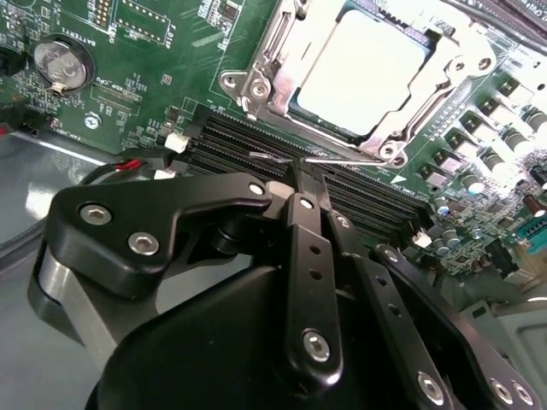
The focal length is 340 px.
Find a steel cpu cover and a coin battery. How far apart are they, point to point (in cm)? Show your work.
Steel cpu cover: pixel (275, 53), depth ≈ 13.4 cm
Coin battery: pixel (62, 62), depth ≈ 13.8 cm
Gap in the image plane ≈ 8.8 cm
Depth gap = 13.8 - 13.4 = 0.4 cm
Total distance = √(gap in the image plane² + depth gap²) = √(8.8² + 0.4²) = 8.8 cm
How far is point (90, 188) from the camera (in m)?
0.081
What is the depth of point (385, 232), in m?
0.206
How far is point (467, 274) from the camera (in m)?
0.242
